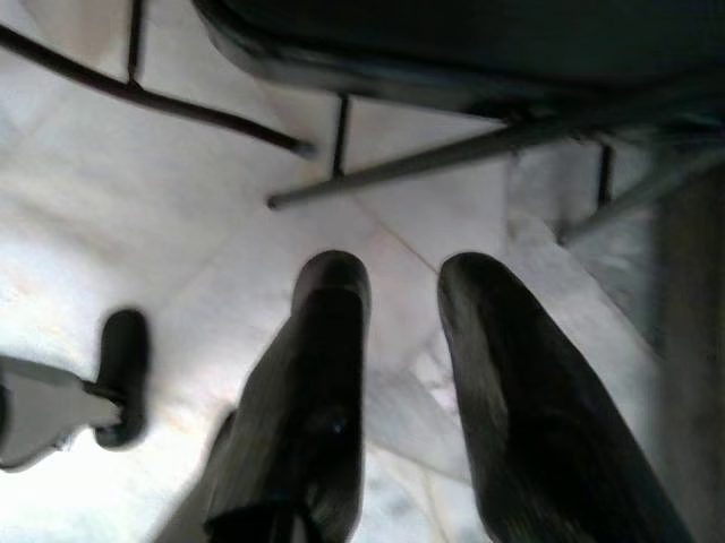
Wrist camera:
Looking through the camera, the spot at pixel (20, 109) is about 0.656m away.
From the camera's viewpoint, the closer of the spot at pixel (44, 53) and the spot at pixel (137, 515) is the spot at pixel (44, 53).
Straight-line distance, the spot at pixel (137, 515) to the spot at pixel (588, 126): 0.732m.
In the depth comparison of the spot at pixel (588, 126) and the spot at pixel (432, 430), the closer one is the spot at pixel (588, 126).
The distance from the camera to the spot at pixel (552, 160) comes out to 0.662m.
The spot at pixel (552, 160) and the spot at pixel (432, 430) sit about 0.428m from each other.
